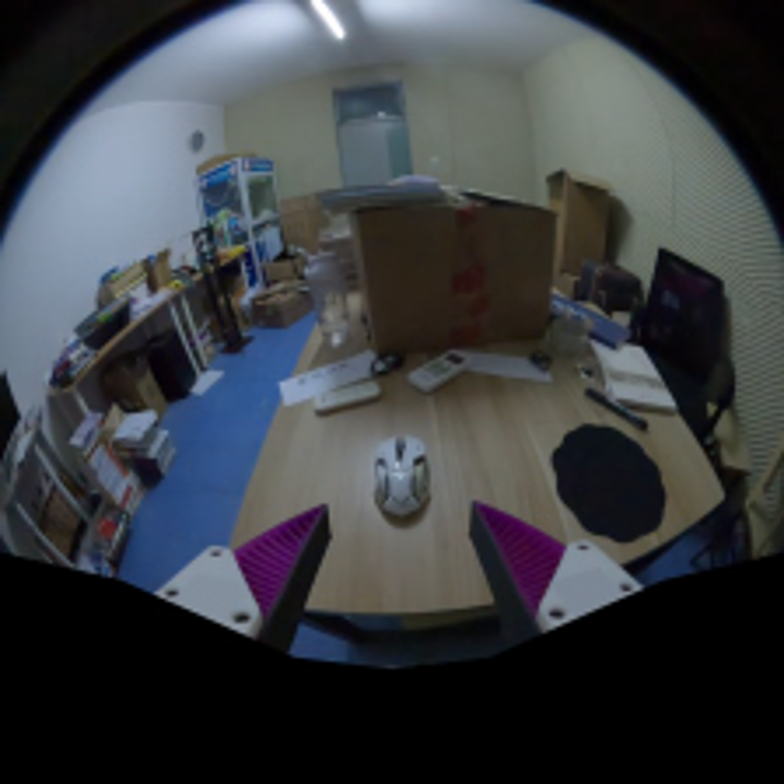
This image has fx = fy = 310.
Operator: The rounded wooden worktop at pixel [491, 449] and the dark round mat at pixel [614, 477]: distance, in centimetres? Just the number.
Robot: 19.9
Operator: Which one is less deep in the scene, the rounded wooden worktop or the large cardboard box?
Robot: rounded wooden worktop
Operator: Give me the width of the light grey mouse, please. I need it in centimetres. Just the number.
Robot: 6.4
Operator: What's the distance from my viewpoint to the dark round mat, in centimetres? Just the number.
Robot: 34.3
